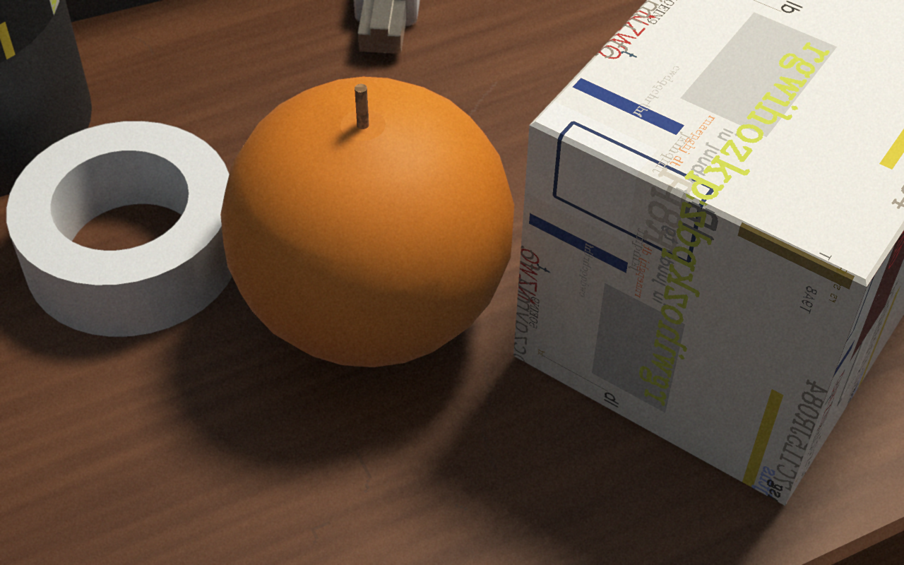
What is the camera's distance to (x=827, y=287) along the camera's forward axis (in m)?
0.246

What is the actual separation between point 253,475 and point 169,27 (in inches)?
5.96

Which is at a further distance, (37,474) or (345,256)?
(37,474)

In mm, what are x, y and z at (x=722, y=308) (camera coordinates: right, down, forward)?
(52, 5, 266)

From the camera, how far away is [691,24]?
0.282m

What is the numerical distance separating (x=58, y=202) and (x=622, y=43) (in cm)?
14.1

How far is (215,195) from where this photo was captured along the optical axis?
1.076 ft

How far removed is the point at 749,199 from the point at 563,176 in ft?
0.120

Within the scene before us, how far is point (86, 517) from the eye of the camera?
0.295m

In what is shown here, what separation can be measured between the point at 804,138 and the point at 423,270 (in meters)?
0.078

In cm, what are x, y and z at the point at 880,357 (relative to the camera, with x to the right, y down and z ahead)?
(9.9, 1.7, 32.3)

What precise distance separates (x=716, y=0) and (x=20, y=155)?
17.4 cm

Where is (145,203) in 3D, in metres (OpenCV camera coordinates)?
(-0.077, -0.020, 0.351)

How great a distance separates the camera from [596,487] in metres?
0.300

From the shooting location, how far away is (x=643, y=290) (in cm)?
27.7

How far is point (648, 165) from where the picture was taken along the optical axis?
0.257m

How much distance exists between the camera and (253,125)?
14.56 inches

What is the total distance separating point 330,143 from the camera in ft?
0.929

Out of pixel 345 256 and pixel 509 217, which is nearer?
pixel 345 256

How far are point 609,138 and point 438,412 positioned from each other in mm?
82
